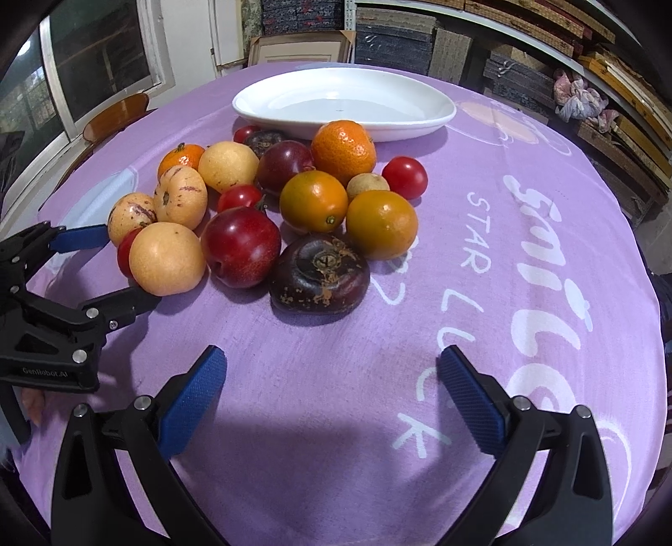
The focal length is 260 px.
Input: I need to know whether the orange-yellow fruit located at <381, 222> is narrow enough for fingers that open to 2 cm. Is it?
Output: No
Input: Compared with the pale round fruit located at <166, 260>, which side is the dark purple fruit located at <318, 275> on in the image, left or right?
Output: right
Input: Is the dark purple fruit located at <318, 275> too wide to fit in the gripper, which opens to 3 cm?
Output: Yes
